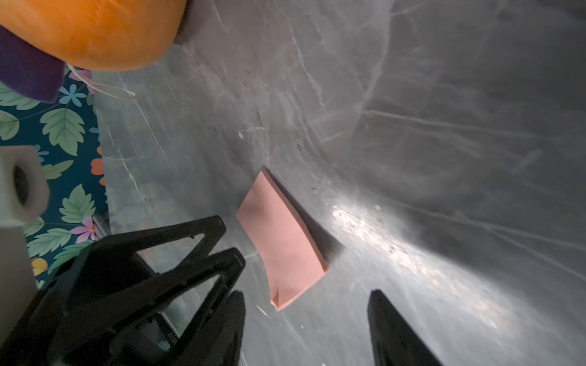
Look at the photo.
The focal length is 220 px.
is the camera less than 5.4 inches away from the spot at (562, 241)
Answer yes or no.
Answer:
yes
is the camera less than 6 inches away from the spot at (450, 309)
Answer yes or no.
Answer:
yes
is the camera less than 3.8 inches away from the spot at (343, 144)
Answer yes or no.
Answer:
no
is the camera less than 6 inches away from the spot at (458, 38)
Answer yes or no.
Answer:
yes
is the camera less than 1.7 inches away from the spot at (487, 77)
Answer yes or no.
Answer:
no
is the camera less than 5 inches away from the spot at (157, 173)
Answer yes or no.
Answer:
no
